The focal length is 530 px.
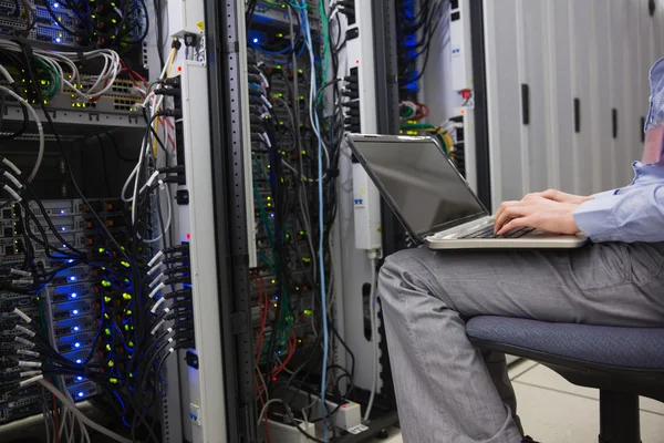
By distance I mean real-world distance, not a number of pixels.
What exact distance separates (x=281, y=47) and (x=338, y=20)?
31cm

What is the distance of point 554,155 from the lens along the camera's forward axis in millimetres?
2816

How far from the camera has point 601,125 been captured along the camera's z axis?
3.29m

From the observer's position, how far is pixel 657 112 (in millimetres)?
960

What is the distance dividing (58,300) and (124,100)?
27.2 inches

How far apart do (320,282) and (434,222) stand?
104 cm

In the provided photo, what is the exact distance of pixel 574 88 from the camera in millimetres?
2992

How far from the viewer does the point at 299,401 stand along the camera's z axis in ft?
7.14

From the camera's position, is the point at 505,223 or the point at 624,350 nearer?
the point at 624,350

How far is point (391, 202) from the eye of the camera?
108 cm

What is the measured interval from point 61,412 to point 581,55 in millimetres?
3127

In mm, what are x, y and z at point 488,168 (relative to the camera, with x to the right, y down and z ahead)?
(730, -245, 2479)

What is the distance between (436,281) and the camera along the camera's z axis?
1.05 m

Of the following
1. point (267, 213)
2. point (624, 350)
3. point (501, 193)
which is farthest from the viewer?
point (501, 193)

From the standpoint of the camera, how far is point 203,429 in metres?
1.50

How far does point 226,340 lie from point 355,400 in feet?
2.83

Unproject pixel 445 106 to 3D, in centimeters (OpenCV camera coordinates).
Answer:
(56, -57, 262)

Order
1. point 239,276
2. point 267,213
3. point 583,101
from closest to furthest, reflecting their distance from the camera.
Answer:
point 239,276 → point 267,213 → point 583,101

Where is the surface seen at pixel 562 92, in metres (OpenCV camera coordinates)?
(1.25, -0.70, 2.88)

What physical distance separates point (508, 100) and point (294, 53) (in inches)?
42.0

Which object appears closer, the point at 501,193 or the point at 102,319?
the point at 102,319

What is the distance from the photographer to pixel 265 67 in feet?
6.93

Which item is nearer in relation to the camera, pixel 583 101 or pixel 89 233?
pixel 89 233
